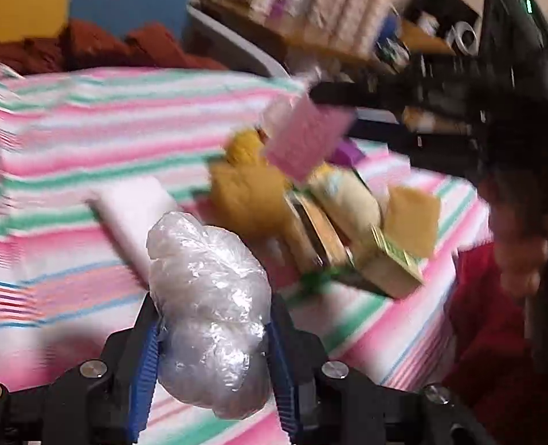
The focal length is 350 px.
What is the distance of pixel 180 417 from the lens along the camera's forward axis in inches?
6.67

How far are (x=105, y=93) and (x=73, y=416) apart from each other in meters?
0.42

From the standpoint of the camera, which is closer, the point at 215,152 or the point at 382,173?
the point at 215,152

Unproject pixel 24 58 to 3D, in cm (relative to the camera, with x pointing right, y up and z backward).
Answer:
(-53.4, 36.5, -56.8)

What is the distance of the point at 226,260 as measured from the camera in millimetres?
121

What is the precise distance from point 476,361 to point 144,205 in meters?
0.29

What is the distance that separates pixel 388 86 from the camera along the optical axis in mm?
182

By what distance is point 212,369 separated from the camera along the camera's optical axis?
99mm

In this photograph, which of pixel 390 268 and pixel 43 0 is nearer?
pixel 390 268

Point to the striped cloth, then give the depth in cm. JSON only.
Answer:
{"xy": [37, 174], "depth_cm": 25.0}

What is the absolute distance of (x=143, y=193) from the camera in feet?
0.88

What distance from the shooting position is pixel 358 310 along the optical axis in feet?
0.96

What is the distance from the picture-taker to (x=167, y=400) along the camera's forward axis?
0.17 meters

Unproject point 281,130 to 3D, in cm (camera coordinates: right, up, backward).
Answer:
(0.6, 6.2, -23.5)

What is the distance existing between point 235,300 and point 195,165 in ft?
0.88

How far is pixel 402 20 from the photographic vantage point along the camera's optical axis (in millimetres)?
1981

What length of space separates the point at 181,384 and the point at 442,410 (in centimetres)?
7.7

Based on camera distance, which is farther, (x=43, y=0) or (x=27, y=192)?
(x=43, y=0)
